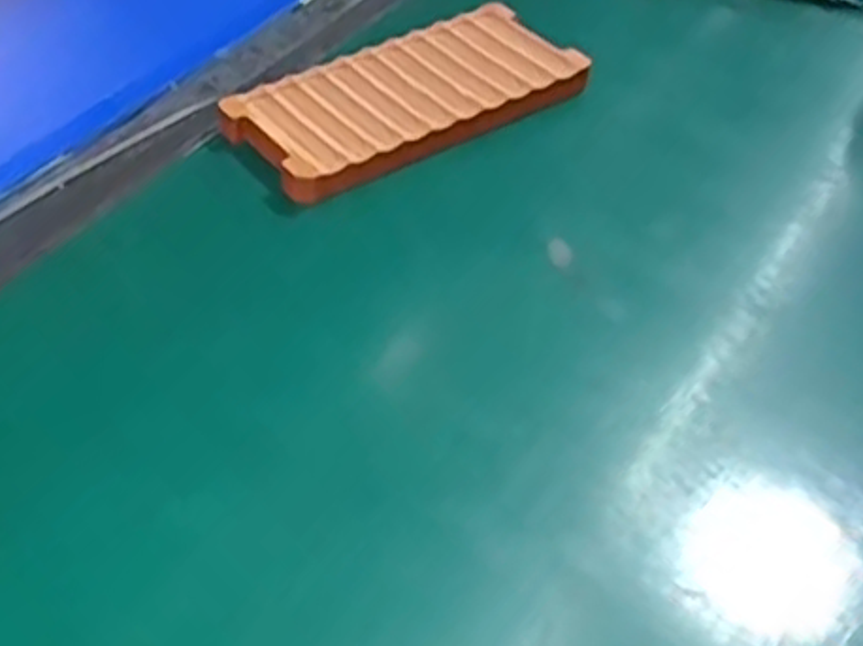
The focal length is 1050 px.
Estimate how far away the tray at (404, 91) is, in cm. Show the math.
Opposite edges: (265, 160), (573, 49)
Actual size ~ 16.2 cm
Size in the image = sqrt((573 - 265)**2 + (160 - 49)**2) = 327 px
Depth = focal length * actual size / size in the image = 1050 * 16.2 / 327 = 52.0 cm
